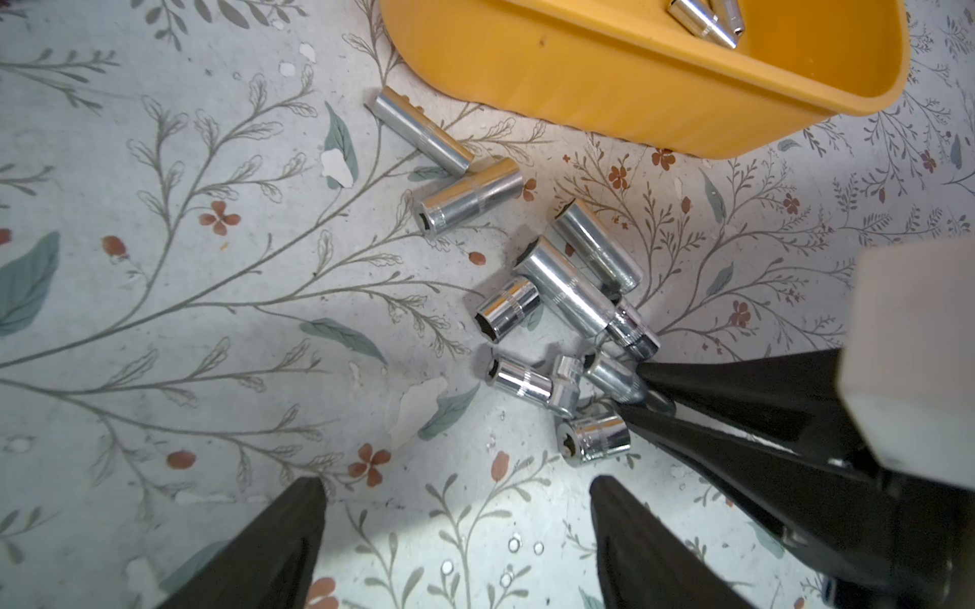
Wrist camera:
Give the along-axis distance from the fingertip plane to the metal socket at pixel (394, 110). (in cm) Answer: Roughly 9.9 cm.
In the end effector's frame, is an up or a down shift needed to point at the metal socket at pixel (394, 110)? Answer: Up.
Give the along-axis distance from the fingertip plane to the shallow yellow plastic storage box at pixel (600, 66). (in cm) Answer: Roughly 8.4 cm.
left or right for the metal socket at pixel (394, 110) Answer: Left.
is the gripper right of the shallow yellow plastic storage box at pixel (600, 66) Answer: No.
